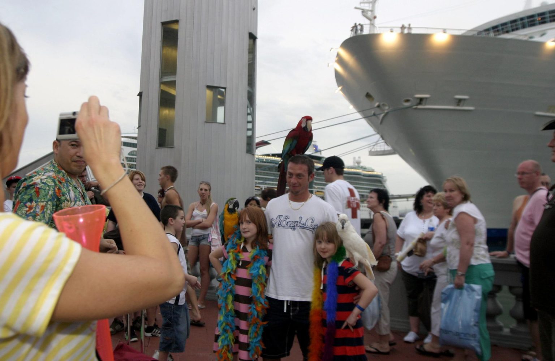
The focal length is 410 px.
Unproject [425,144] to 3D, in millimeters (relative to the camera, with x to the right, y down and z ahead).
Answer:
(4719, -1149, 13219)

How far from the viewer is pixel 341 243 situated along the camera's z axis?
3023 mm

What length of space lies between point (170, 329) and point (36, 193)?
1.92 meters

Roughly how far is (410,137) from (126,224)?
13.5m

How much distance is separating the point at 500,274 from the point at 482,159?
31.0 ft

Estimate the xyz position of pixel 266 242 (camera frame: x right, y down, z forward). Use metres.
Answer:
(-0.09, 0.48, 3.22)

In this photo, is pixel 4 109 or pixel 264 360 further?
pixel 264 360

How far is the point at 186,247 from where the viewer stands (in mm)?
5977

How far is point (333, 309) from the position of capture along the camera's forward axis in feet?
9.39

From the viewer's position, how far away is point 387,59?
12414mm

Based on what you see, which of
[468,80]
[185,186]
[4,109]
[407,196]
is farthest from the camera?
[407,196]

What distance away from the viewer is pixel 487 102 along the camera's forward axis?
40.2 ft

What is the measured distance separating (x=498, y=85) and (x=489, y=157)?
2.28 meters

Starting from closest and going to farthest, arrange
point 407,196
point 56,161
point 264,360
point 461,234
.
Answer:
point 56,161
point 264,360
point 461,234
point 407,196

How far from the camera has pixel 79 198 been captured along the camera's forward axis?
2.06 metres

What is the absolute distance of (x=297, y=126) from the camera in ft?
11.1

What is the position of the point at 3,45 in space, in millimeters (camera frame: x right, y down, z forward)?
(-501, -248, 756)

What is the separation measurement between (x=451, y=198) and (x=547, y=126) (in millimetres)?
951

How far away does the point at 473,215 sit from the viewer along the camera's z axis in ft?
11.8

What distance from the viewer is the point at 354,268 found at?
2.98 metres

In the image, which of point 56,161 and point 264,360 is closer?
point 56,161

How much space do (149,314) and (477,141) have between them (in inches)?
457

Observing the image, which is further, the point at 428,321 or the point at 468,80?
the point at 468,80
